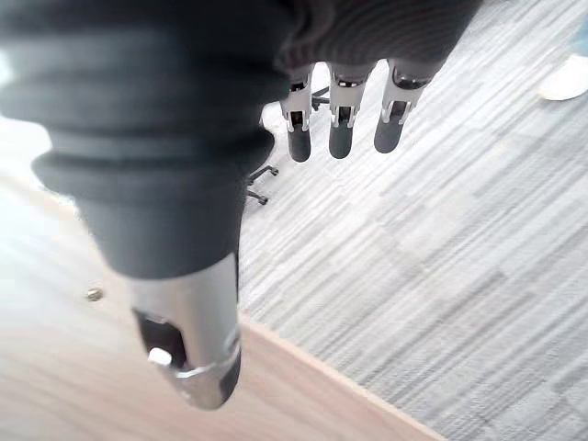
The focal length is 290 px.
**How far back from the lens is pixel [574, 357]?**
about 0.48 metres

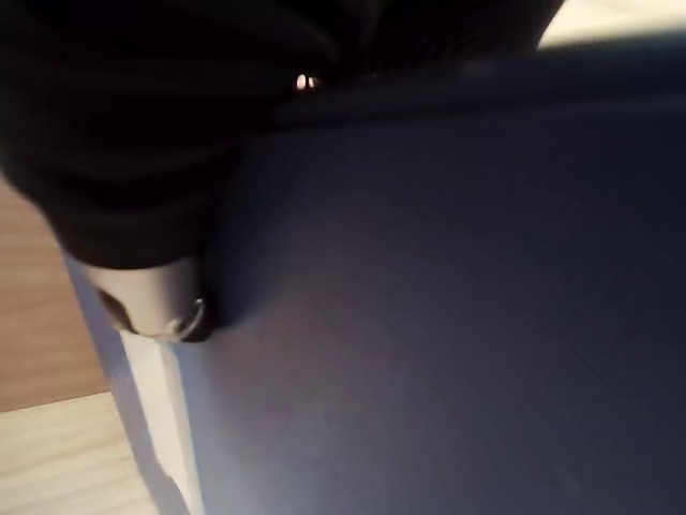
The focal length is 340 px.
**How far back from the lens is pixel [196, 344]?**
about 0.10 metres

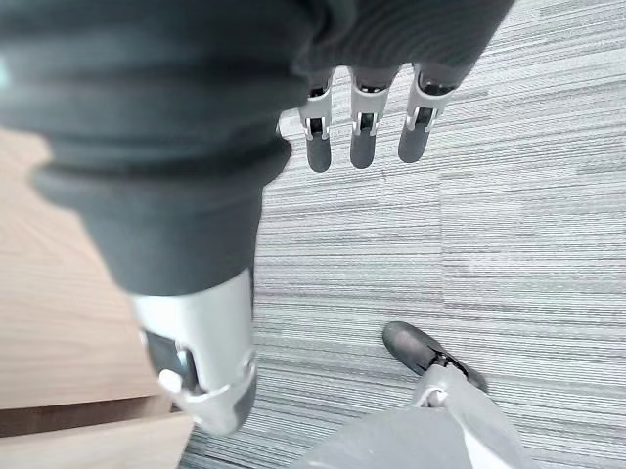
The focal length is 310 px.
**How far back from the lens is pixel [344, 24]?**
about 0.06 metres

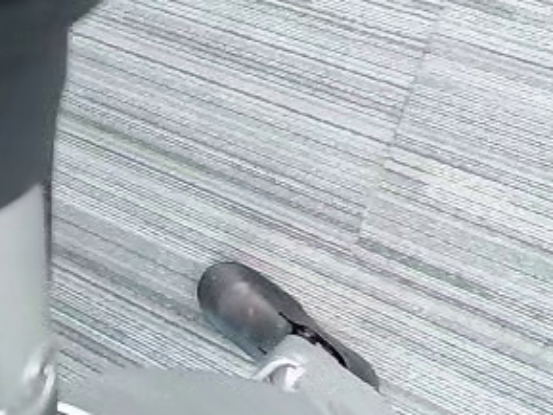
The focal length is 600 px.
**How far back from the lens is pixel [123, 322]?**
about 0.60 metres

